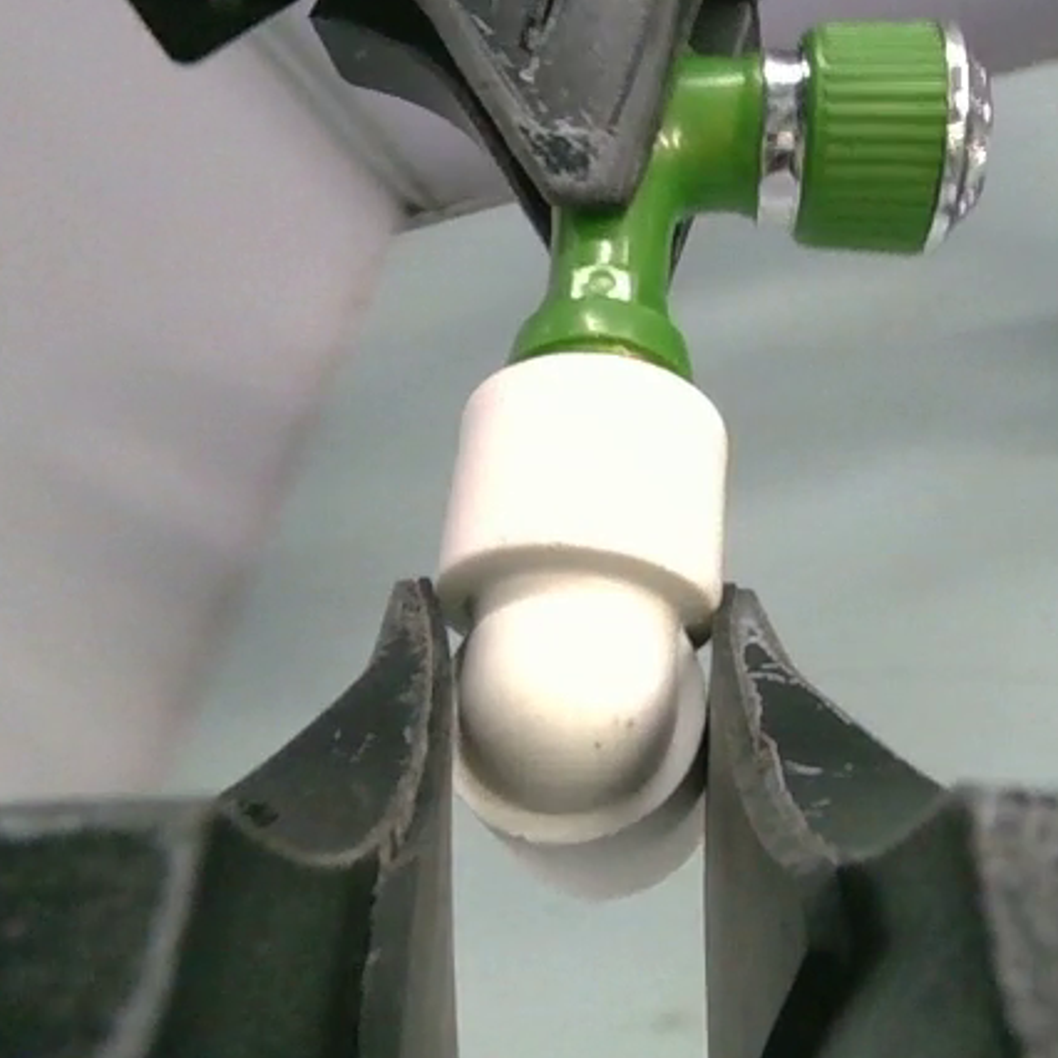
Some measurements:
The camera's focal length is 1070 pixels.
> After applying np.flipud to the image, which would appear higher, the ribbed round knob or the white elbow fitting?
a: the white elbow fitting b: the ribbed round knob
a
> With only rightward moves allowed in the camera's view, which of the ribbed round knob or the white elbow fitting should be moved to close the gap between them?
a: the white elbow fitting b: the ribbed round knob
a
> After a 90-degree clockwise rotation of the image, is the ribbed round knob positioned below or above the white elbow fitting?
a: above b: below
b
